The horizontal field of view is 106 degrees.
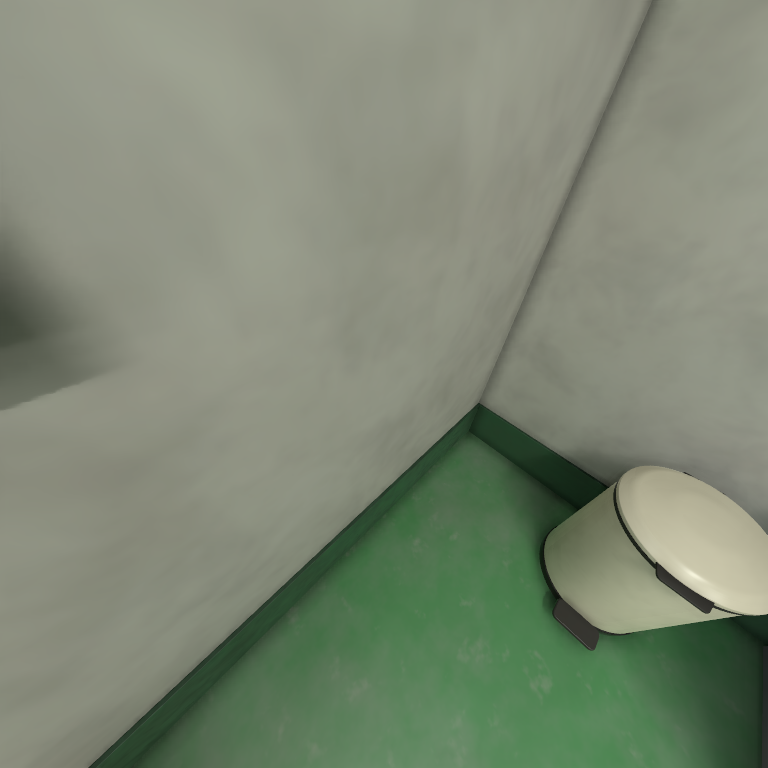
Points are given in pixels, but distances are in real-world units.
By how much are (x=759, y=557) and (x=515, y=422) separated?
1.708 feet

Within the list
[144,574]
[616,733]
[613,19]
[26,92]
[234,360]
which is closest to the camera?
[26,92]

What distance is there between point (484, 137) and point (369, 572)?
89.0 centimetres

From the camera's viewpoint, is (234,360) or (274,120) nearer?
(274,120)

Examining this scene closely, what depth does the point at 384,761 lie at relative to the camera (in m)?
0.538

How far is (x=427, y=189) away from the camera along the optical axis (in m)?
0.292

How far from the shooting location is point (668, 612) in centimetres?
51.6

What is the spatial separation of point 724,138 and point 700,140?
26 mm

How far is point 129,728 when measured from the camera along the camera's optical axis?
0.455 meters

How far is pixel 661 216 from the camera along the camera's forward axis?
49.3cm

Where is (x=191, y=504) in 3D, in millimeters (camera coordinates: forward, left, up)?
(292, 196, -123)

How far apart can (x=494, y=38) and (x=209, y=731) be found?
110.4 centimetres

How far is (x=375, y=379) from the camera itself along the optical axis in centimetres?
41.9

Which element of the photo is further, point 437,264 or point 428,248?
point 437,264

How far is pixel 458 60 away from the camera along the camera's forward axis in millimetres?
239

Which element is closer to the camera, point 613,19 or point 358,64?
point 358,64

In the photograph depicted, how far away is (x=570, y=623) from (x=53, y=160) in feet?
3.355

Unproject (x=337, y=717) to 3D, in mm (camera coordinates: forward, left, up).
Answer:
(573, 93, -665)

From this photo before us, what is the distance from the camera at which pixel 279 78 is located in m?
0.164

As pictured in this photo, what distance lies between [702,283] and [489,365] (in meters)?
0.436

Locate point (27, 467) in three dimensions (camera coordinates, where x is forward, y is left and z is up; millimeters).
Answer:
(178, 221, -52)

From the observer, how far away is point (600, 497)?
0.635m

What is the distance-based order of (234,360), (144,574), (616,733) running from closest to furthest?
(234,360) → (144,574) → (616,733)
